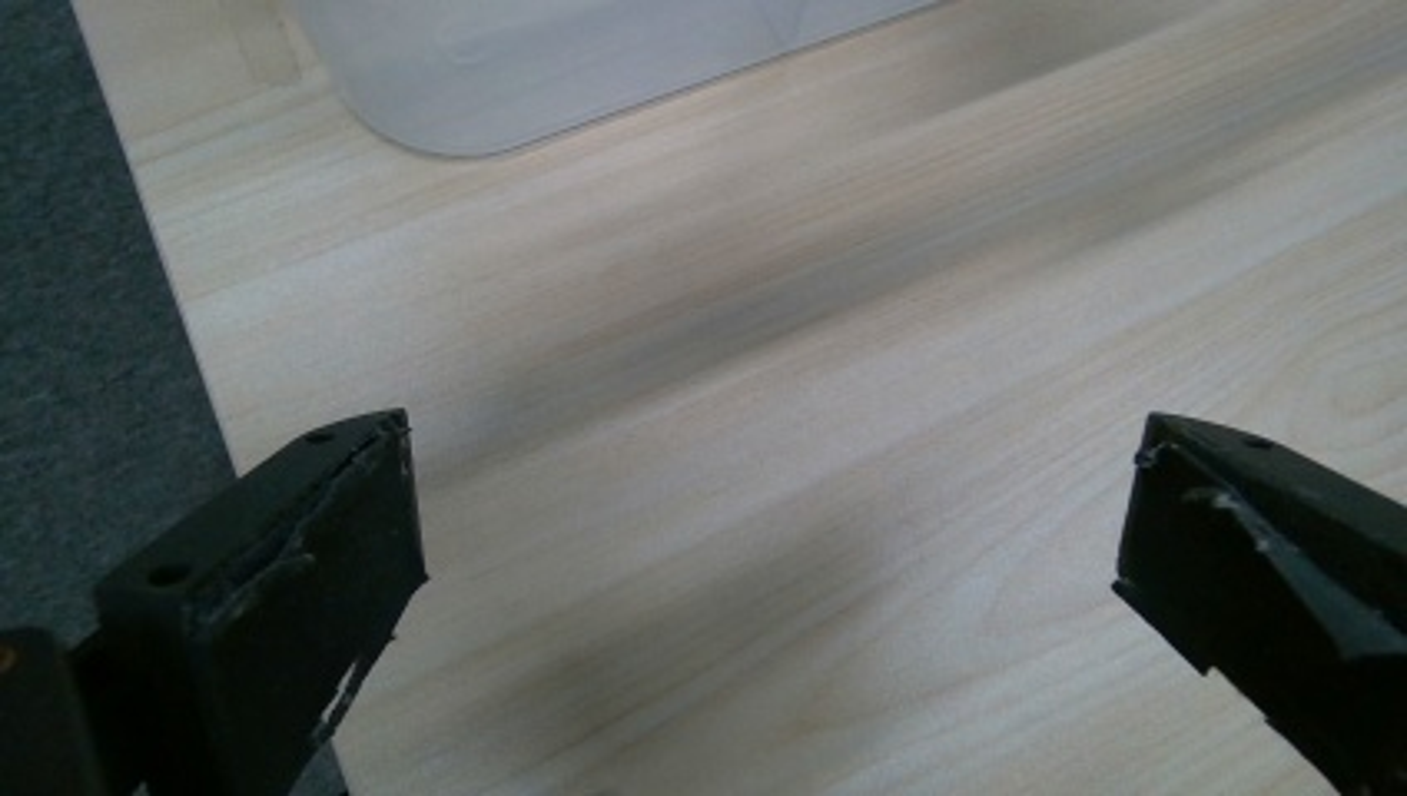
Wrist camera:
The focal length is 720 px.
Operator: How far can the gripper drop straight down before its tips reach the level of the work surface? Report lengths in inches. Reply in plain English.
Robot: I'd estimate 1.1 inches.
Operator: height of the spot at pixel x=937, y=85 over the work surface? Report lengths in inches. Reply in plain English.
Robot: Its height is 0.0 inches.
